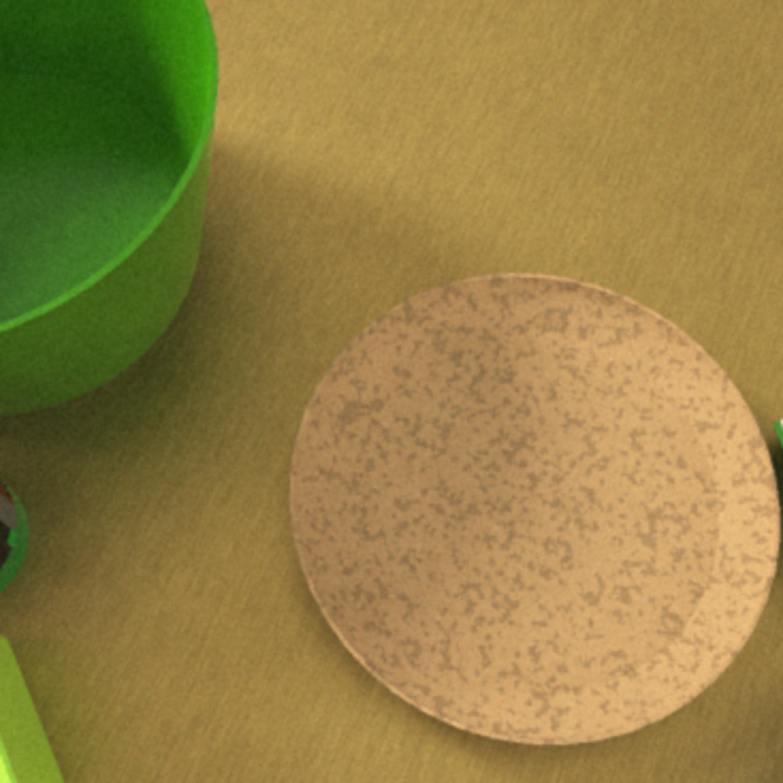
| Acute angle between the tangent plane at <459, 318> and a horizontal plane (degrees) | 30 |
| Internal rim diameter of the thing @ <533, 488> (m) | 0.173 |
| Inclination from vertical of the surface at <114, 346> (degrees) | 11 |
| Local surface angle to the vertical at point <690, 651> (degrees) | 59 |
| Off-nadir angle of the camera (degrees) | 23 |
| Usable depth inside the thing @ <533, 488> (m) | 0.013 |
